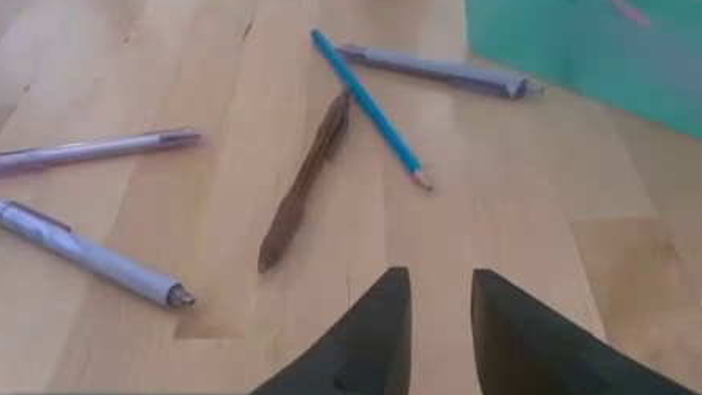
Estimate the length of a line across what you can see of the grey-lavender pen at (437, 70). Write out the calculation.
Real size ≈ 14.2 cm
Edge pixels: (337, 50), (540, 91)
Apparent size = sqrt((540 - 337)^2 + (91 - 50)^2) = 207 px
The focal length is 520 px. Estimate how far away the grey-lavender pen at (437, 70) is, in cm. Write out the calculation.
Depth = focal length * real size / apparent size = 520 * 14.2 / 207 = 35.7 cm
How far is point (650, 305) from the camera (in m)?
0.23
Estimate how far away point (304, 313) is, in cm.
23.1
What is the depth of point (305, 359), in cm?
6.7
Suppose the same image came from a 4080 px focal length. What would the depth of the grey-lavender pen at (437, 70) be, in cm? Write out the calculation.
Depth = focal length * real size / apparent size = 4080 * 14.2 / 207 = 279.9 cm
